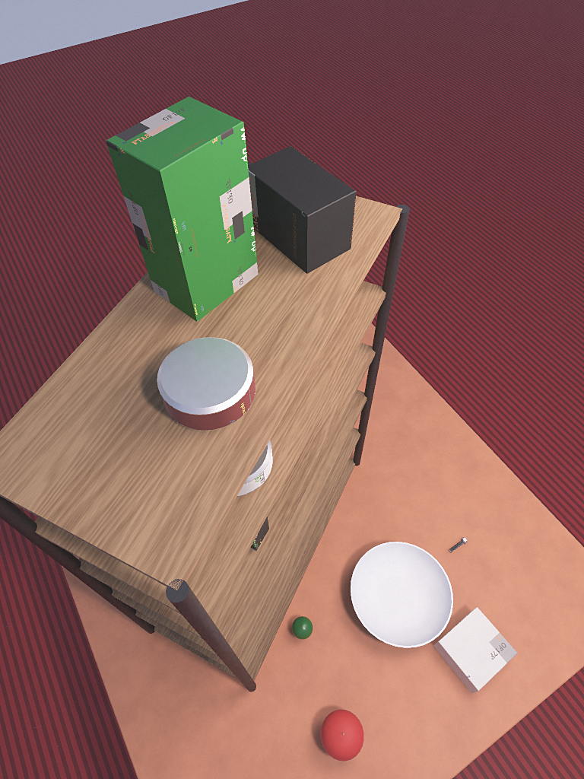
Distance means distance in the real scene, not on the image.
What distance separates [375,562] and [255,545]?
0.473 m

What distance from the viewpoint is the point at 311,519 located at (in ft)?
3.204

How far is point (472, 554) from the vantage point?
1077 millimetres

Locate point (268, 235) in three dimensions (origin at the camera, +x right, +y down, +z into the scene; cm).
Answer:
(-2.8, -17.7, 60.4)

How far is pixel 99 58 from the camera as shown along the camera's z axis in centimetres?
379.6

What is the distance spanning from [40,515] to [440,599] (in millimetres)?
816

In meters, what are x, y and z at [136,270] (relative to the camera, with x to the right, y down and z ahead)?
(-0.746, -0.571, 2.515)

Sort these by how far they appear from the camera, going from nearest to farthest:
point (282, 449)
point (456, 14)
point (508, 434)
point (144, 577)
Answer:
1. point (144, 577)
2. point (282, 449)
3. point (508, 434)
4. point (456, 14)

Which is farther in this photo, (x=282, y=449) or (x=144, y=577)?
(x=282, y=449)

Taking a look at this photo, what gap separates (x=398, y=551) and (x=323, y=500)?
0.651ft

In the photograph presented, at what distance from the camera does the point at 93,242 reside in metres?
2.638

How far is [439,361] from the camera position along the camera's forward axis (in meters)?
2.169

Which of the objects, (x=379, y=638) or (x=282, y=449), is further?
(x=379, y=638)

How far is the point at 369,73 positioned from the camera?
11.787 feet

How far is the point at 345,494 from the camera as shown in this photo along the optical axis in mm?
1157

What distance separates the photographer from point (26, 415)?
1.575 feet

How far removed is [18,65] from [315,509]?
426.4 cm
